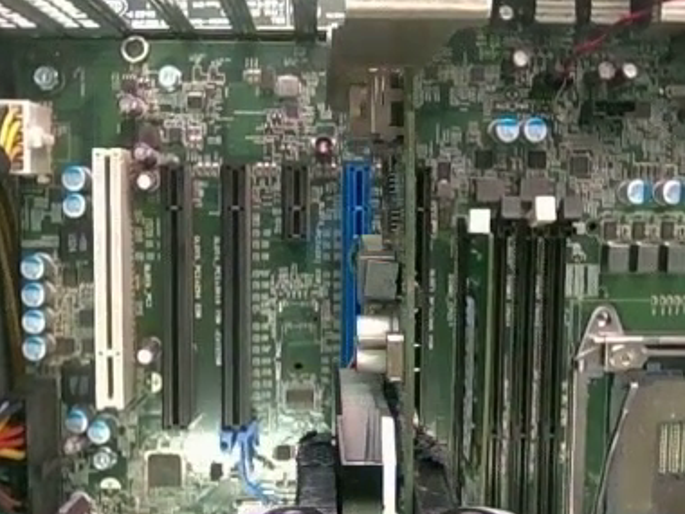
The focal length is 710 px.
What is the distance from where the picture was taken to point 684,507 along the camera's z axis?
256 millimetres

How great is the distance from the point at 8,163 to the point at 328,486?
5.33 inches

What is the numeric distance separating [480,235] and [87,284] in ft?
0.438

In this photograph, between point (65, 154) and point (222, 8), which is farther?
point (65, 154)

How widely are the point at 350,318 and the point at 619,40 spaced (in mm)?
132

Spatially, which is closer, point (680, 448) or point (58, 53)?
point (58, 53)

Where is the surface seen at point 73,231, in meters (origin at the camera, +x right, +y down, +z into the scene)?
(-0.091, -0.009, 0.238)

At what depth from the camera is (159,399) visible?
0.808 feet

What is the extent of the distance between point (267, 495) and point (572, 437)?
0.110 meters

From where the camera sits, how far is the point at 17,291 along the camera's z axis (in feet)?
0.783

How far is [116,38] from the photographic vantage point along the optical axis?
9.30 inches

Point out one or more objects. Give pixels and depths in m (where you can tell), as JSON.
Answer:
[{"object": "gpu", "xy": [381, 417]}, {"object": "CPU socket", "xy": [675, 440], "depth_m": 0.255}]

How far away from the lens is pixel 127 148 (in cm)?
23.9

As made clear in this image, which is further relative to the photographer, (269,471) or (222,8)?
(269,471)

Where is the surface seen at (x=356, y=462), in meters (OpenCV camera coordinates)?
(0.002, 0.038, 0.132)

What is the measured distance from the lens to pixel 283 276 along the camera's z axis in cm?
24.5

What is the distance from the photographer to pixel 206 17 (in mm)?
215

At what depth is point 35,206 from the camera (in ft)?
0.784
